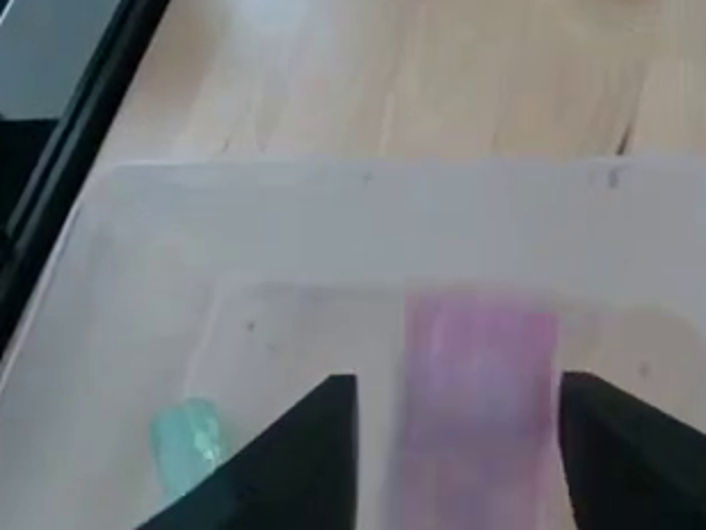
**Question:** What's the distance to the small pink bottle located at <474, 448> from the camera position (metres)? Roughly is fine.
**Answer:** Approx. 0.21 m

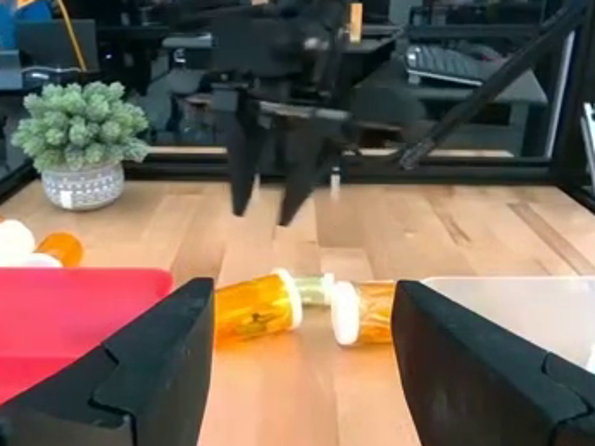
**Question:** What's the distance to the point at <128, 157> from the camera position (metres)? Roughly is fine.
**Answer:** Approx. 0.64 m

